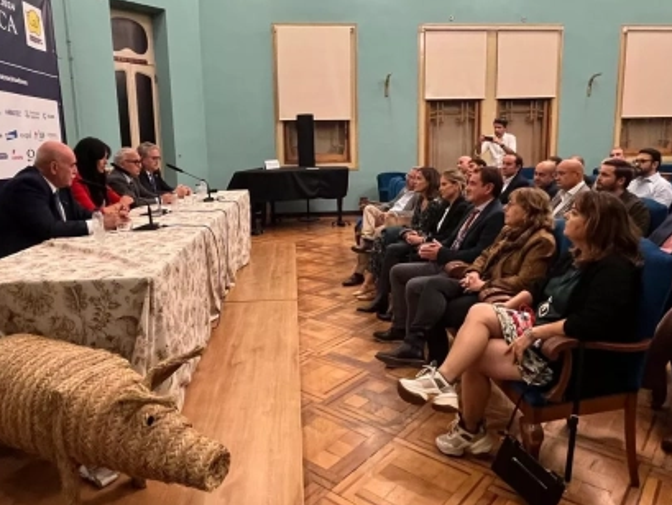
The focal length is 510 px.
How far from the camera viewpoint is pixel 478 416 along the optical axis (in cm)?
201

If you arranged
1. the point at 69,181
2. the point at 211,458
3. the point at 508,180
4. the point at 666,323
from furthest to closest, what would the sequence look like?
the point at 508,180
the point at 69,181
the point at 666,323
the point at 211,458

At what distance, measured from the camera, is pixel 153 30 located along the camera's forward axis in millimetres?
6429

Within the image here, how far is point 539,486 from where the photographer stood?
64.8 inches

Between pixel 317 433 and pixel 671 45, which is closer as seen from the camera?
pixel 317 433

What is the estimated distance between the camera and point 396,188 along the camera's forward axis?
5.93m

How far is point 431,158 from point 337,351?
5331 mm

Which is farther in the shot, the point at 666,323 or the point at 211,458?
the point at 666,323

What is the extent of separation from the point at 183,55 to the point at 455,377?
20.1 ft

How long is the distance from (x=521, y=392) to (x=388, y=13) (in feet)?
21.5

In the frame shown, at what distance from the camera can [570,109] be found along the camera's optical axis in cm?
756

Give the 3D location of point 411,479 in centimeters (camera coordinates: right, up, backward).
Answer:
(27, -81, -186)

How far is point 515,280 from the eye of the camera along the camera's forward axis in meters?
2.28

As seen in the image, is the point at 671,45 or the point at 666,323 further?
the point at 671,45

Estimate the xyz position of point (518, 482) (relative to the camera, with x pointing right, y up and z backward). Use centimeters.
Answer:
(60, -75, -170)

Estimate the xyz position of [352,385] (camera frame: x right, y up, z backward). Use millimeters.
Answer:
(82, -653, -2552)

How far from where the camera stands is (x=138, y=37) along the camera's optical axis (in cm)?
633

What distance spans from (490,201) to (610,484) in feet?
4.89

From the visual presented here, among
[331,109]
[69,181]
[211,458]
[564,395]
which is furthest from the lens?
[331,109]

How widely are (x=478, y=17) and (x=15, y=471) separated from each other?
752cm

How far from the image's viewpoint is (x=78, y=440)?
50.9 inches

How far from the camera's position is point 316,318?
3.50m

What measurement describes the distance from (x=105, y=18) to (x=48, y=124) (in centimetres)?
181
